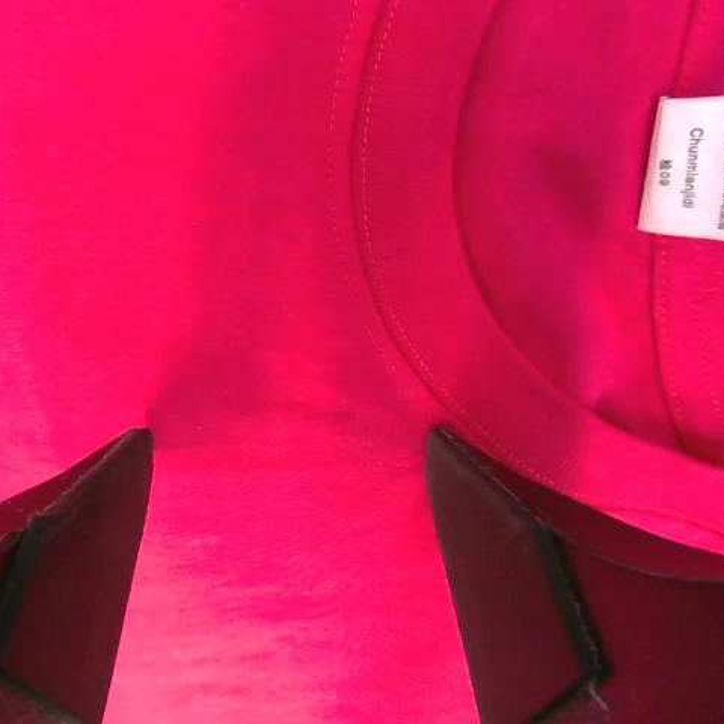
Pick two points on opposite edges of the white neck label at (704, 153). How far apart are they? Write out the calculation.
Real size ≈ 2.7 cm
Endpoints: (704, 97), (704, 239)
Size in the image = 239 - 97 = 142 px
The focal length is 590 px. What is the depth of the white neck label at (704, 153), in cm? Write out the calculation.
Distance = focal length * real size / size in the image = 590 * 2.7 / 142 = 11.2 cm
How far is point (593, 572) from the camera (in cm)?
6.8
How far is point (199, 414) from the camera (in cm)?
14.9
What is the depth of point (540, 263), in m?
0.13
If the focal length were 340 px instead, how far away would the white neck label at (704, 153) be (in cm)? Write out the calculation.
Distance = focal length * real size / size in the image = 340 * 2.7 / 142 = 6.5 cm
